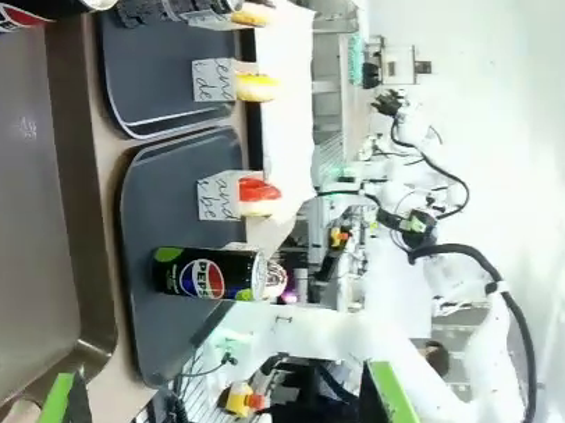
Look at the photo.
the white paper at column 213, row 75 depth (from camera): 0.59 meters
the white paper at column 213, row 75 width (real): 0.05 meters
